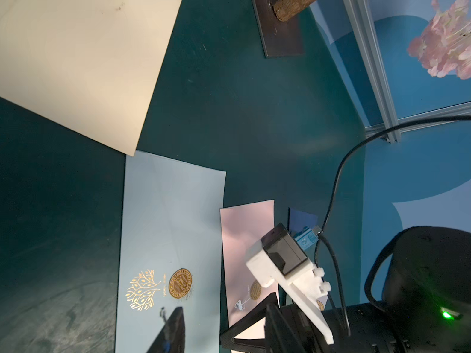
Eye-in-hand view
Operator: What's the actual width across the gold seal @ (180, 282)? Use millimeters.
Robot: ~23 mm
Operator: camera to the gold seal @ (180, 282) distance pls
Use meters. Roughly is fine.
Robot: ~0.19 m
